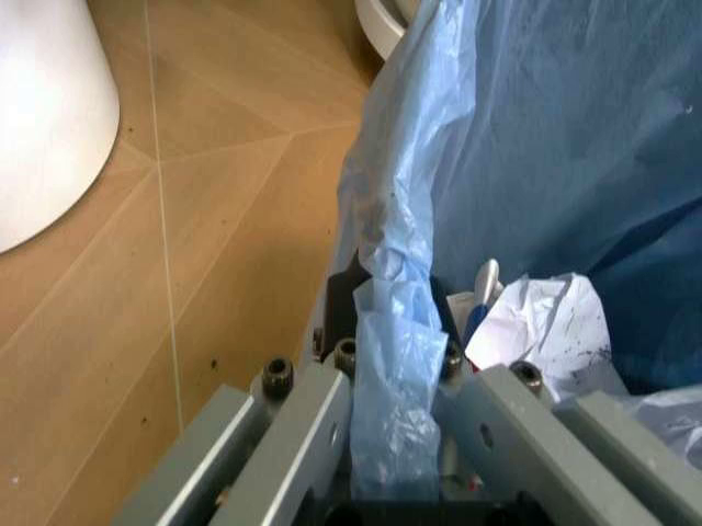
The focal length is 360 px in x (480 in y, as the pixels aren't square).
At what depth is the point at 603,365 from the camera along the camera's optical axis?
0.195 metres

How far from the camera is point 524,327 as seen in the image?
0.179m

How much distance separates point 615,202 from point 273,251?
1.268 feet

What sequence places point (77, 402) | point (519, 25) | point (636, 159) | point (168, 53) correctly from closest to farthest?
point (519, 25), point (636, 159), point (77, 402), point (168, 53)

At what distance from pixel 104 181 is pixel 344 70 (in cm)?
40.9

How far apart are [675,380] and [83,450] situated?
49.0 centimetres

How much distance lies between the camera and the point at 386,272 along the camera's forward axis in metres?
0.085

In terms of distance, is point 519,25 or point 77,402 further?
point 77,402

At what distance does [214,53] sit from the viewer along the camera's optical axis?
0.620 metres

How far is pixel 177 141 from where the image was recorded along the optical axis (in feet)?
1.752

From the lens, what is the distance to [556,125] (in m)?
0.172

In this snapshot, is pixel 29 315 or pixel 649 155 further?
pixel 29 315

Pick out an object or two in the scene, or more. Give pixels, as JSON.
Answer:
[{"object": "blue liner", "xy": [396, 363]}]

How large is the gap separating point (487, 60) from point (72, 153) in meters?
0.495

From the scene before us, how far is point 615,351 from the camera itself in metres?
0.204

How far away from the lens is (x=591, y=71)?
0.158m

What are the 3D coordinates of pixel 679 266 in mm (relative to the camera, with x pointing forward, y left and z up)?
(176, -165, 0)

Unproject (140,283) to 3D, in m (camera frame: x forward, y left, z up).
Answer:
(0.442, 0.259, -0.017)
